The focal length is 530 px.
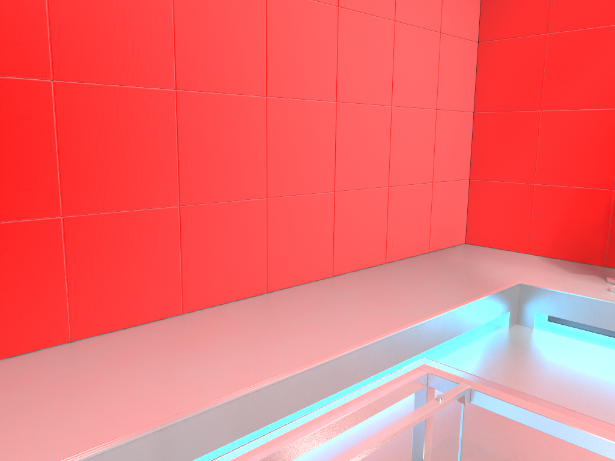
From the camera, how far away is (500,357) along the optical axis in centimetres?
262

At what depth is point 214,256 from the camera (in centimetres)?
252

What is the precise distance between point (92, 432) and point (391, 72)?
2.59 meters

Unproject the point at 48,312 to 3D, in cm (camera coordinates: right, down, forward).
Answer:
(-98, 31, 203)

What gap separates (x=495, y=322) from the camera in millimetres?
3073

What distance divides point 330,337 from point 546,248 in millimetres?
2199

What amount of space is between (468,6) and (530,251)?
178 cm

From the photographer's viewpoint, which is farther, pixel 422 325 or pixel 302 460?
pixel 422 325

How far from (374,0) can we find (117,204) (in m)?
1.90

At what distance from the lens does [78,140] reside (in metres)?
2.02

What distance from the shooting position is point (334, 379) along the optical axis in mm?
2003

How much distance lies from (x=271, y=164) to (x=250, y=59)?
51 cm

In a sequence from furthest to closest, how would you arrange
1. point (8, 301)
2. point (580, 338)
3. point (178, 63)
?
1. point (580, 338)
2. point (178, 63)
3. point (8, 301)

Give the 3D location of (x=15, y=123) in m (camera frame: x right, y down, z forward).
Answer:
(-1.02, -0.37, 1.86)

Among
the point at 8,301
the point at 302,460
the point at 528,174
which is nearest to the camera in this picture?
the point at 302,460

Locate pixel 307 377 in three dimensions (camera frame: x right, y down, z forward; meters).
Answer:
(0.00, 0.53, 1.90)

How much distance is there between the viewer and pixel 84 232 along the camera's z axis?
208 centimetres

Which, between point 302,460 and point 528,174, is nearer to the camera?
point 302,460

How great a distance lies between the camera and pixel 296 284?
2.93 metres

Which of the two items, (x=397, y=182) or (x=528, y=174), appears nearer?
(x=397, y=182)

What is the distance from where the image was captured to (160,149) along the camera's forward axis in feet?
7.40

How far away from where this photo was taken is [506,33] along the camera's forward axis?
3731mm

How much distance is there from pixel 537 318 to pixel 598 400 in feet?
2.84
